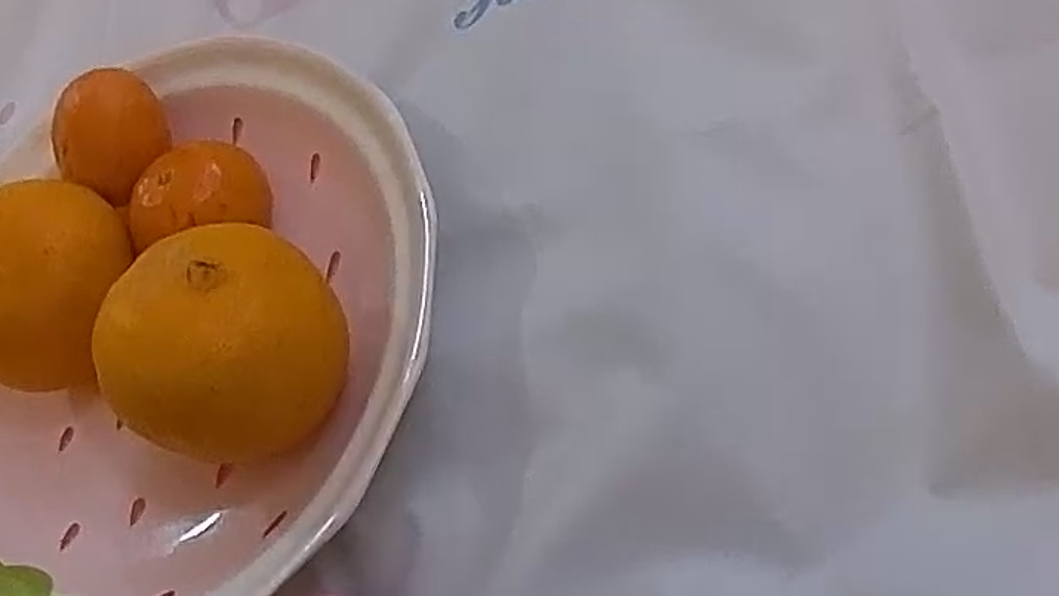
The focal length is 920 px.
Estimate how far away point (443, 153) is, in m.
0.24
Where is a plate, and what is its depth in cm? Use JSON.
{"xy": [36, 518], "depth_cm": 25.2}
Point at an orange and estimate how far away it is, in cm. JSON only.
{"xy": [216, 350], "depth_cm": 19.7}
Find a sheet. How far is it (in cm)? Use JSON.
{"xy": [1047, 49], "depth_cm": 18.9}
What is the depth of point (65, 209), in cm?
23.4
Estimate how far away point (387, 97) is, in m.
0.26
